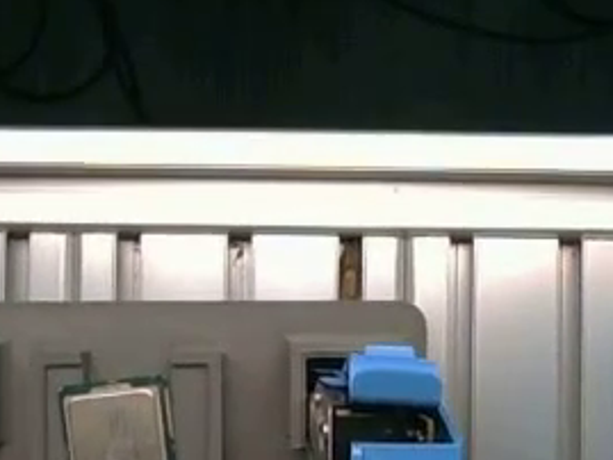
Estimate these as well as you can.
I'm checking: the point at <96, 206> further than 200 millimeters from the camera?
yep

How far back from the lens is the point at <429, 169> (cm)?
roughly 33.0 centimeters

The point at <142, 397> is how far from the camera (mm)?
roughly 301 millimeters

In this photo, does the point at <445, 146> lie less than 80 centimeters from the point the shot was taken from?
yep

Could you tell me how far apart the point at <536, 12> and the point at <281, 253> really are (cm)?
roughly 96.0 centimeters

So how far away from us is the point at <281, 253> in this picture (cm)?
roughly 32.8 centimeters

